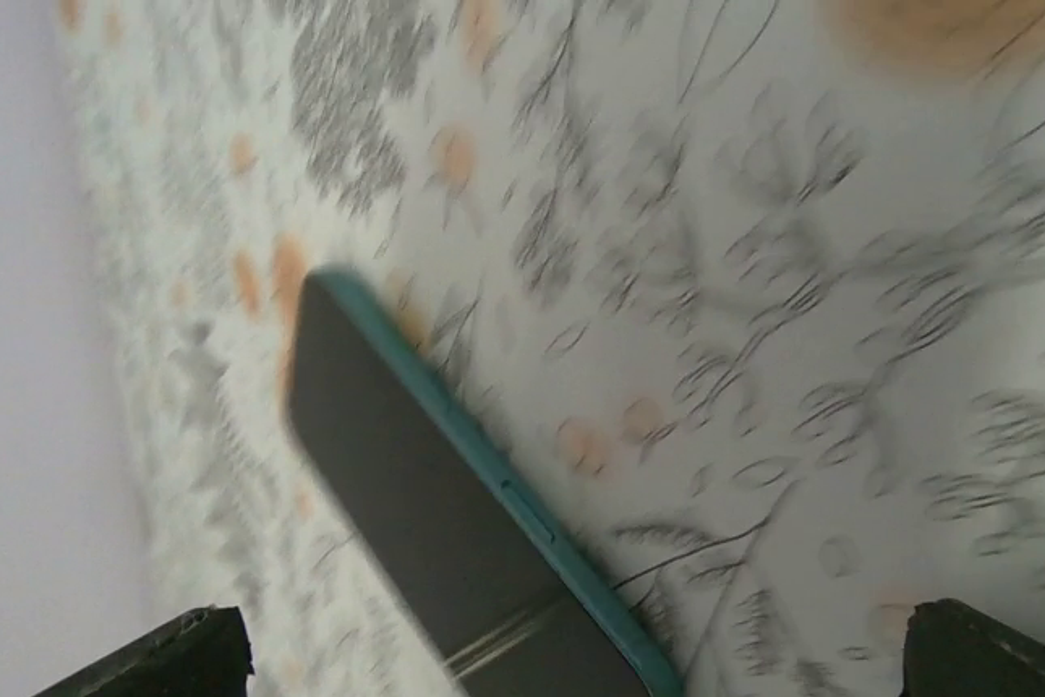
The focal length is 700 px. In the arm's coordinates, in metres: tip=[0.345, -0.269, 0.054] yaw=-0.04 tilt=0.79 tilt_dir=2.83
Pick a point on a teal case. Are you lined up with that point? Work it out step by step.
Teal case: at (344, 284)
Where the gripper would land if lowered vertically: (737, 539)
Gap right in the image ≈ -0.120 m
Gap up in the image ≈ 0.038 m
Image right, in the arm's axes = (cos(yaw), sin(yaw)) = (cos(-0.04), sin(-0.04)) = (0.999, -0.040)
Image up, in the arm's axes = (-sin(yaw), cos(yaw)) = (0.040, 0.999)
Move = gap right * image right + gap up * image up = -0.120 * (0.999, -0.040) + 0.038 * (0.040, 0.999) = (-0.118, 0.043) m
Target = tip + move = (0.345, -0.269) + (-0.118, 0.043) = (0.227, -0.226) m
Distance to move = sqrt((-0.118)^2 + 0.043^2) = 0.126 m
Lined up (within 0.02 m)? 0.126 >= 0.02, so no
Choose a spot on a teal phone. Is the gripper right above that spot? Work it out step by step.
Teal phone: at (564, 673)
Where the gripper would land if lowered vertically: (737, 539)
Gap right in the image ≈ -0.038 m
Gap up in the image ≈ -0.044 m
Image right, in the arm's axes = (cos(yaw), sin(yaw)) = (cos(-0.04), sin(-0.04)) = (0.999, -0.040)
Image up, in the arm's axes = (-sin(yaw), cos(yaw)) = (0.040, 0.999)
Move = gap right * image right + gap up * image up = -0.038 * (0.999, -0.040) + (-0.044) * (0.040, 0.999) = (-0.040, -0.042) m
Target = tip + move = (0.345, -0.269) + (-0.040, -0.042) = (0.305, -0.311) m
Distance to move = sqrt((-0.040)^2 + (-0.042)^2) = 0.058 m
Lined up (within 0.02 m)? 0.058 >= 0.02, so no
